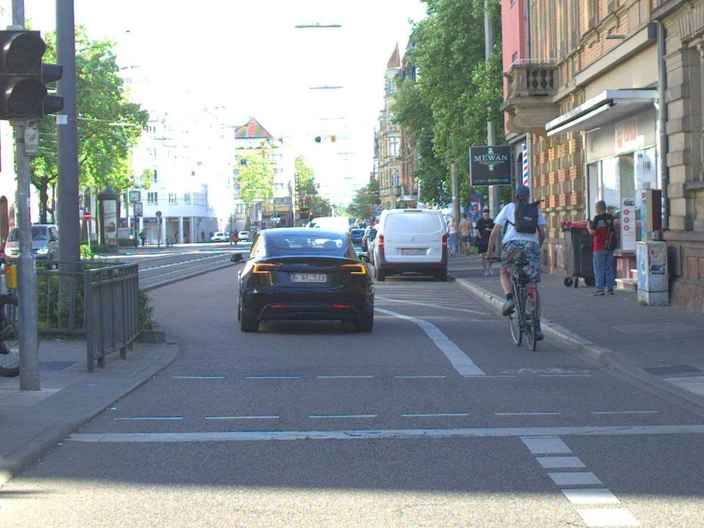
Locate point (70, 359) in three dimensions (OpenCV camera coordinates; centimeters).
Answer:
(-282, 96, 1933)

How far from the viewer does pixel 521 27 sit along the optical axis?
60233 millimetres

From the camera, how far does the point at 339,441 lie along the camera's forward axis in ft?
41.0

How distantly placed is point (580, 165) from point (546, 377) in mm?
29676

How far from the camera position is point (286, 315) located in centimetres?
2582

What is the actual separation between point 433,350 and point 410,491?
1185cm

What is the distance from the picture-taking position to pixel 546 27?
54866mm

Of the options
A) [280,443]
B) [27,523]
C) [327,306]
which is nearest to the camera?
[27,523]

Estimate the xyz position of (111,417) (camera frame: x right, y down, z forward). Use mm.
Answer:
(-1780, 1128, 14221)

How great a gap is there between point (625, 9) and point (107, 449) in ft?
90.1

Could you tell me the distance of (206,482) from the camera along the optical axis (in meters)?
10.6

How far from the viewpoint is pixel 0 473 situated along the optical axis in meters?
10.8

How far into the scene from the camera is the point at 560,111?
4756 cm

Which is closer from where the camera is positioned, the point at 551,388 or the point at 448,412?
the point at 448,412

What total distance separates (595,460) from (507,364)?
8428 mm

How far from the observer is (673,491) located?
33.2 feet

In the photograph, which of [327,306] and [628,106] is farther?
[628,106]

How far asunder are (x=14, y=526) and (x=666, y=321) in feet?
56.2

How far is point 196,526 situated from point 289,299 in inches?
641

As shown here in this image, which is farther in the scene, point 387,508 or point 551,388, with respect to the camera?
point 551,388

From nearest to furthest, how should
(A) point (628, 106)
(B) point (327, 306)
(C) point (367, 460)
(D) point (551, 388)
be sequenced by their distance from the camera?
1. (C) point (367, 460)
2. (D) point (551, 388)
3. (B) point (327, 306)
4. (A) point (628, 106)

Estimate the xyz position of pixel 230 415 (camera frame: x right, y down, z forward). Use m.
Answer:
(-0.90, 1.12, 14.24)

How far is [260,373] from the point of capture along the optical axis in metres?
18.8
